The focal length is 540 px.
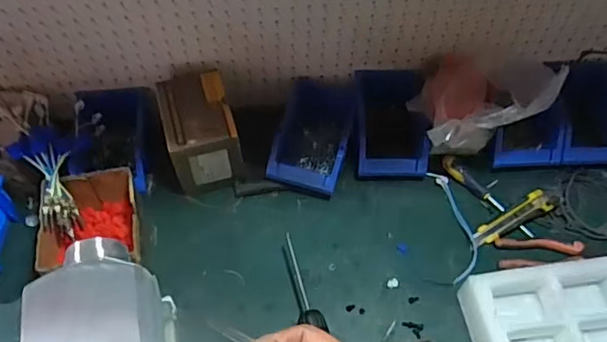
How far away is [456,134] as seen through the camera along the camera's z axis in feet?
2.673

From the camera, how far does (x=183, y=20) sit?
2.718 ft

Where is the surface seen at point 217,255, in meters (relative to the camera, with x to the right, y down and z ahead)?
(-0.139, 0.135, 0.859)

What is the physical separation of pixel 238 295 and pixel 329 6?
1.518 ft

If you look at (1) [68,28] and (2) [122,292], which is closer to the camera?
(2) [122,292]

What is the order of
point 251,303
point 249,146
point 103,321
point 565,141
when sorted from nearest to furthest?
point 103,321
point 251,303
point 565,141
point 249,146

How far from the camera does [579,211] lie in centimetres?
89.2

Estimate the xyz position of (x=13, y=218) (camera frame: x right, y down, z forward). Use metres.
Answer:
(-0.466, 0.076, 0.859)

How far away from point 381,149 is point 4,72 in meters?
0.661

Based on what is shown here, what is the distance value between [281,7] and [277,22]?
1.05 inches

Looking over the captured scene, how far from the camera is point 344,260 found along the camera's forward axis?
2.766 feet

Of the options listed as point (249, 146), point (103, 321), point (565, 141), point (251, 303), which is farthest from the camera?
point (249, 146)

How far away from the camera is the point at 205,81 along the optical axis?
0.866 metres

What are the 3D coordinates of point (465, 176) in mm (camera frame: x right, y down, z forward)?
(275, 9, 919)

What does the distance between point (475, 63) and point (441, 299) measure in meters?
0.364

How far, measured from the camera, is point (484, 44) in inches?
36.05

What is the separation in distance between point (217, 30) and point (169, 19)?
0.239ft

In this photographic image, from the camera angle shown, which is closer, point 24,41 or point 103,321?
point 103,321

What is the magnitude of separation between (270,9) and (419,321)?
0.516 metres

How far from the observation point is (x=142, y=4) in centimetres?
79.9

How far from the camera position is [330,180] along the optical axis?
867 mm

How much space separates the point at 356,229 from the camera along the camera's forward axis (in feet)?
2.867
